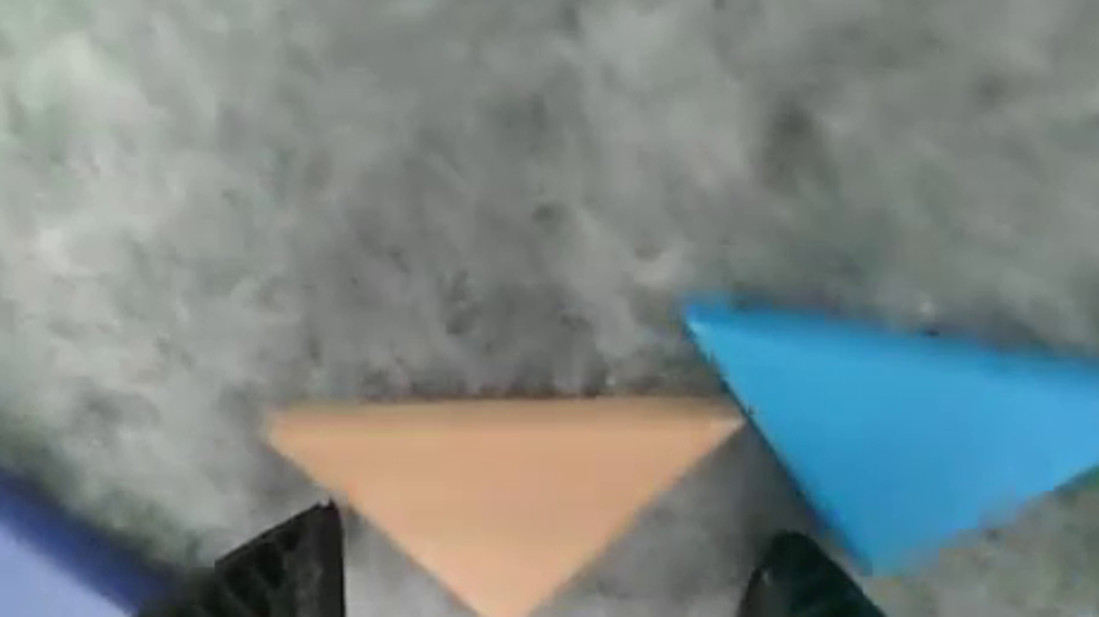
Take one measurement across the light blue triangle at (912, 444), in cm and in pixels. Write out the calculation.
Physical span ~ 2.4 cm
Edge pixels: (890, 571), (932, 337)
Span in pixels = sqrt((932 - 890)**2 + (571 - 337)**2) = 238 px
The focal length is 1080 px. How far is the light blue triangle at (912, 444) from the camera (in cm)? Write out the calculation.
Distance = focal length * physical span / span in pixels = 1080 * 2.4 / 238 = 10.9 cm
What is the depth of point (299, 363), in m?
0.119
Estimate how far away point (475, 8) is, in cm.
10.4
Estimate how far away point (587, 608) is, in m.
0.125
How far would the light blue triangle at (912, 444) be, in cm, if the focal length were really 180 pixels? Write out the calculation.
Distance = focal length * physical span / span in pixels = 180 * 2.4 / 238 = 1.8 cm
